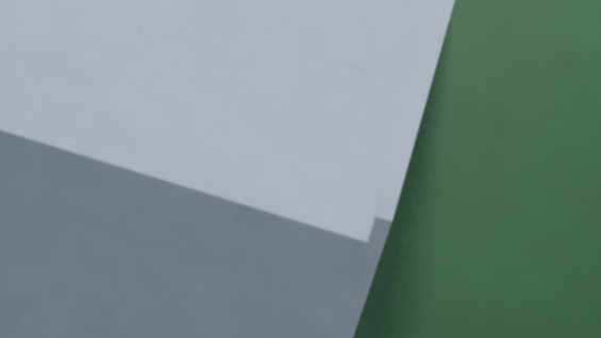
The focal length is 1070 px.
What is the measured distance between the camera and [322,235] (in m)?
0.213

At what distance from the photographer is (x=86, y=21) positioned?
23.2 cm

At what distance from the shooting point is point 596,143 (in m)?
0.706

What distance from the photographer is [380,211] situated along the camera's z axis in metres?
0.214

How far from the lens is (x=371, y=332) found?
24.59 inches

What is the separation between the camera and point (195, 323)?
0.270m

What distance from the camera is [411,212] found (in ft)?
2.191

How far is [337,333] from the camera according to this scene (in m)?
0.250
